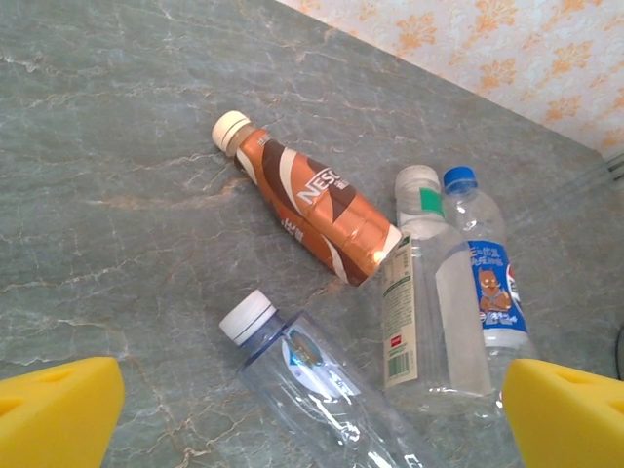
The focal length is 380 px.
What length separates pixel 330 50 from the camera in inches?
17.58

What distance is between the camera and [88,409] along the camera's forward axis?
0.08 meters

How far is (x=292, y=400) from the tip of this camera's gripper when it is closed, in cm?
13.1

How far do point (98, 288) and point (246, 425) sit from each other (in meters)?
0.12

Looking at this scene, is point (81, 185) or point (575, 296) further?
point (575, 296)

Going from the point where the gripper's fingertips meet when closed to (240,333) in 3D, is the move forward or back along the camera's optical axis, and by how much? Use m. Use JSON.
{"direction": "forward", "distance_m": 0.126}

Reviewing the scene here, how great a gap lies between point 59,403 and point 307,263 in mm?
235

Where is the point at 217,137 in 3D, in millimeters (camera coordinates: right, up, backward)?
(-69, 75, -296)

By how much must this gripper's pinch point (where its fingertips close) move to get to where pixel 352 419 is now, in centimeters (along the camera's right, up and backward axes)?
(2.4, -6.7, -11.6)

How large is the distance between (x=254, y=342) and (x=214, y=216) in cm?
10.6

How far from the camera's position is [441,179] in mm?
428

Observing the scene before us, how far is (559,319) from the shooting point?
1.355ft

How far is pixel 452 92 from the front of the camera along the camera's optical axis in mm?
534

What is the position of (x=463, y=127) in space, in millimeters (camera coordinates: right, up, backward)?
(206, 142, -503)

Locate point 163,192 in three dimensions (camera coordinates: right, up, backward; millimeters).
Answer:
(-103, 30, -275)

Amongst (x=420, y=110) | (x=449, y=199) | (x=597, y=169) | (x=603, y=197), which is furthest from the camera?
(x=597, y=169)

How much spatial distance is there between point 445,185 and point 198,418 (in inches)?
12.03

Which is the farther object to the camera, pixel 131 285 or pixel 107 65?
pixel 107 65

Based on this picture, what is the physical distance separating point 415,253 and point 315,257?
0.255 feet

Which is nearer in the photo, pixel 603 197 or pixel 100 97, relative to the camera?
pixel 100 97

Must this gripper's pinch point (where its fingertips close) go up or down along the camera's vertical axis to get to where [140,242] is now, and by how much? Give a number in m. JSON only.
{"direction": "up", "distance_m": 0.030}

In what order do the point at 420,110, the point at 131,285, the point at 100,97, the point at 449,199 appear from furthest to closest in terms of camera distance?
the point at 420,110 → the point at 449,199 → the point at 100,97 → the point at 131,285

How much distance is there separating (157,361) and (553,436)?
20.6 centimetres

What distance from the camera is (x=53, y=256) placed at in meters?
0.23

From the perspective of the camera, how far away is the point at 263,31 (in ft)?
1.34

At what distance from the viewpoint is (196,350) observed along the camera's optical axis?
238 mm

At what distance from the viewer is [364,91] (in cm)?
43.9
